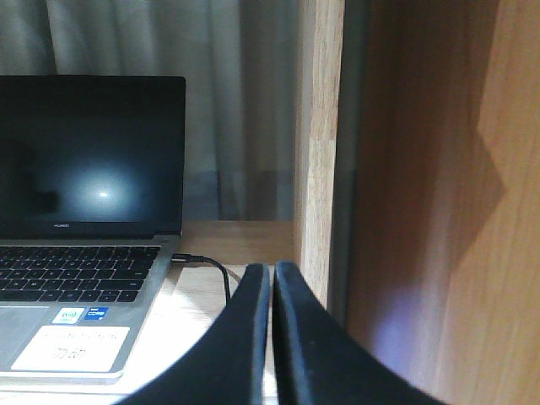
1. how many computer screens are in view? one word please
one
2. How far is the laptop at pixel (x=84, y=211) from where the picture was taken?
21 in
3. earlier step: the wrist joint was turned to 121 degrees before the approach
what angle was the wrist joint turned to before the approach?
the wrist joint was turned to 121 degrees.
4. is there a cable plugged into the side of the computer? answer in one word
yes
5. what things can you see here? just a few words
laptop, black cable, curtain, wooden panels, dark gripper fingers
